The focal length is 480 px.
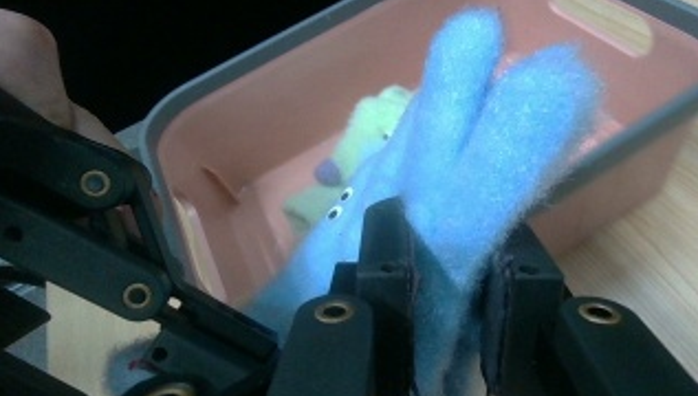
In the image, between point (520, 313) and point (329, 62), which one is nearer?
point (520, 313)

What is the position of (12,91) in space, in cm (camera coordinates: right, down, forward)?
(-6.2, -2.0, 9.4)

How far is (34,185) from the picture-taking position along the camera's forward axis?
3.53 inches

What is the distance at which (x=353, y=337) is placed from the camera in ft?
0.205

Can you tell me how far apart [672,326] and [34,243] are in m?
0.251

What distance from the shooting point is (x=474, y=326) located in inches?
3.30

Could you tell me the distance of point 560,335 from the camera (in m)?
0.065

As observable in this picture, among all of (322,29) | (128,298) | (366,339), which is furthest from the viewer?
(322,29)

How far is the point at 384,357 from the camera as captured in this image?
73mm

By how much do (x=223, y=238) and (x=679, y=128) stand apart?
254mm

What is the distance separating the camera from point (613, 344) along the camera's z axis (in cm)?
5.9

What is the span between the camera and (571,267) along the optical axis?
24.8 cm

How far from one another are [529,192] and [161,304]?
0.070 m

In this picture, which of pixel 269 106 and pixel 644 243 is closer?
pixel 644 243

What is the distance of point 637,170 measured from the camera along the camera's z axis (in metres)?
0.222

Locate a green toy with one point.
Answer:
(366, 146)

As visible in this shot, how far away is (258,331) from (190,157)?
0.786 ft

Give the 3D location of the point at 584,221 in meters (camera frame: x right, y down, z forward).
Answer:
(0.121, 0.012, 0.235)
